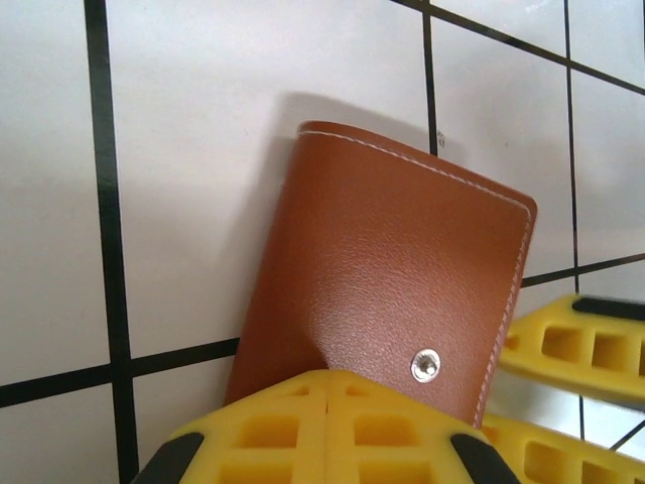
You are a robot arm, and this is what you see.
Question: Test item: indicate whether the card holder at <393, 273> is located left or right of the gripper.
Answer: Right.

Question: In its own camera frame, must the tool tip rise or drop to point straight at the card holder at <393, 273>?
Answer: Up.

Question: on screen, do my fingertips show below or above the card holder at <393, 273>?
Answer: Below.

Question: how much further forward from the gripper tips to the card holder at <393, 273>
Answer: 0.019 m.

